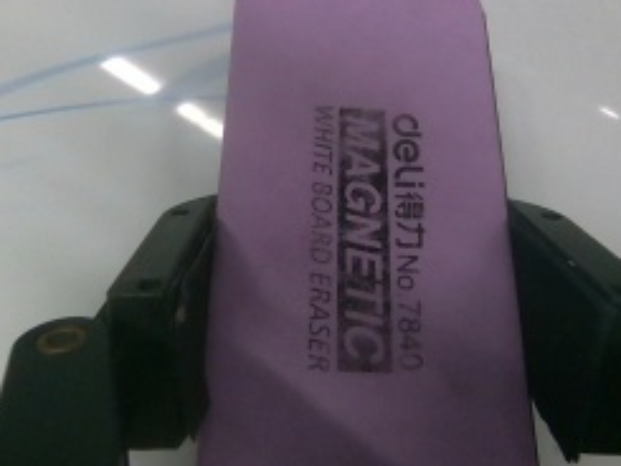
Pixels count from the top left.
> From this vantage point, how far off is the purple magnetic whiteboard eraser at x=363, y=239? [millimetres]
82mm
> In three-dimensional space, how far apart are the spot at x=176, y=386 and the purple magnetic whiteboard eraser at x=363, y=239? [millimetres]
33mm
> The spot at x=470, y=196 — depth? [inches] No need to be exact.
3in
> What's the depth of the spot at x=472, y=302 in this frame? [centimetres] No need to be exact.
8cm
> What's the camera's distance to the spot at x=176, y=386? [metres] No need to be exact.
0.07m
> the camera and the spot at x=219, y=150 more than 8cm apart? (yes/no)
yes
